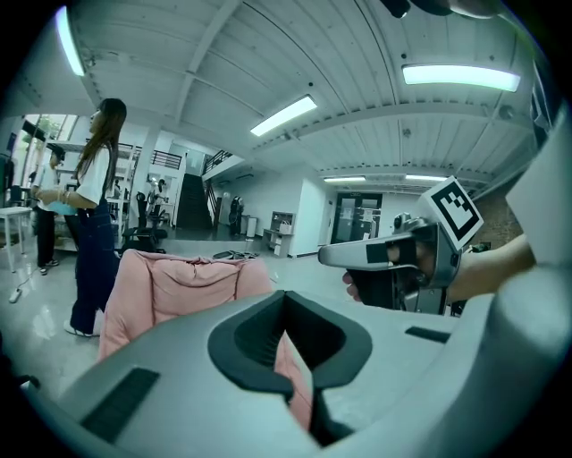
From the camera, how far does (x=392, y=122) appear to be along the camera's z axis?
57.97 inches

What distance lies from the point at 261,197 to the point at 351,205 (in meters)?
3.53

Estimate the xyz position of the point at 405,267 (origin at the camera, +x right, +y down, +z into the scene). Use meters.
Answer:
(0.121, 0.041, 0.105)

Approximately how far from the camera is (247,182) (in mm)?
5066

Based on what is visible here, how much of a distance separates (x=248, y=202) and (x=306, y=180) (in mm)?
2374

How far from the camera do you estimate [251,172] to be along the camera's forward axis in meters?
4.74

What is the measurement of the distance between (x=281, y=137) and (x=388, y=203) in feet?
14.38

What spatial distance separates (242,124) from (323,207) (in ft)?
12.29

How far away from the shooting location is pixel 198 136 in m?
2.33

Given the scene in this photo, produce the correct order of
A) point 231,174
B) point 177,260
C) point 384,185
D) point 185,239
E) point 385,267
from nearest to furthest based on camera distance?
point 385,267, point 177,260, point 185,239, point 384,185, point 231,174

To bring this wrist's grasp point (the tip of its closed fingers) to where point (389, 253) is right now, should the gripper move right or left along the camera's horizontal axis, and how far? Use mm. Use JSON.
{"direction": "right", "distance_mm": 95}

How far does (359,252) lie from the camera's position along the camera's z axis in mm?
127

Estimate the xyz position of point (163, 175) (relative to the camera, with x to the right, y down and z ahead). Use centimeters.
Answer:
(-393.3, -164.9, 335.4)

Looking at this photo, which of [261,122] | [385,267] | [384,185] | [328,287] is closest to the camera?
[385,267]

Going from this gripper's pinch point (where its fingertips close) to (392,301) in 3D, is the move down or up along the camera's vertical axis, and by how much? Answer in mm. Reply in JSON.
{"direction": "down", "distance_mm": 29}

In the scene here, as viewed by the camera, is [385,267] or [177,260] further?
[177,260]

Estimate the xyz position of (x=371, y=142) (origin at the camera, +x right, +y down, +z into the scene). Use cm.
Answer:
(175.7, -169.4, 218.9)

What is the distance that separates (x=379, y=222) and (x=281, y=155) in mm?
4125

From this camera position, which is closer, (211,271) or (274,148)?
(211,271)

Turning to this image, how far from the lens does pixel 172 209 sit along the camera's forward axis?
355.1cm

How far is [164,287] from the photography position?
1.271 ft

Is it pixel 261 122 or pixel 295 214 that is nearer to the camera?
pixel 261 122

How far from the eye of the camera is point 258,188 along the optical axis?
4.67 m

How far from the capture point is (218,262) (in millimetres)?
564

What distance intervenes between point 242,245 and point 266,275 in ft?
10.53

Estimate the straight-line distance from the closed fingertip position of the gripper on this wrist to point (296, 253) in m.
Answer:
3.94

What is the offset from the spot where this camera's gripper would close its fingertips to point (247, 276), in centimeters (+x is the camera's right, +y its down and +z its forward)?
(-17.1, 16.8, 45.0)
